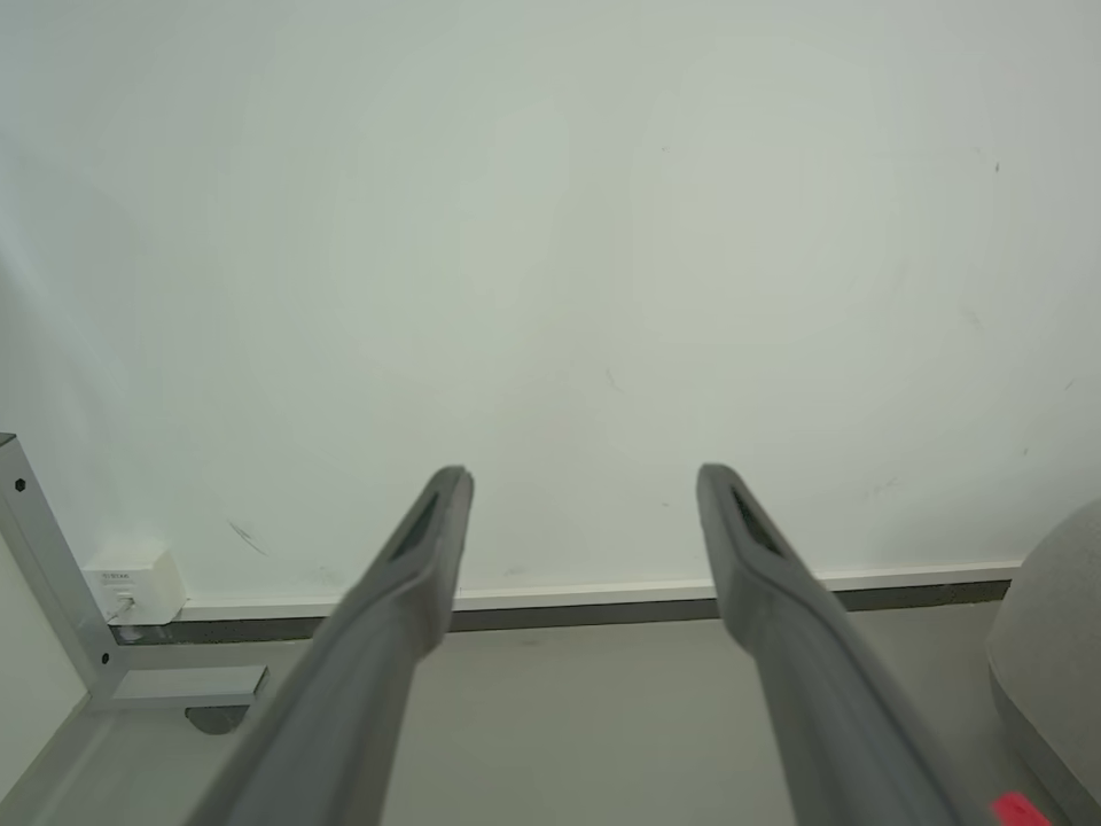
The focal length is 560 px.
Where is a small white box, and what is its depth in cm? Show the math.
Pixel: (134, 577)
Endpoints: (121, 547), (152, 624)
Span in pixels = √((152 − 121)² + (624 − 547)²) = 83 px
Real span ≈ 10.6 cm
Distance = focal length × real span ÷ span in pixels = 560 × 10.6 ÷ 83 = 71.5 cm
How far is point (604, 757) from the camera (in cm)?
63.0
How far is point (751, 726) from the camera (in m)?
0.662
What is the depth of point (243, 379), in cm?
62.1
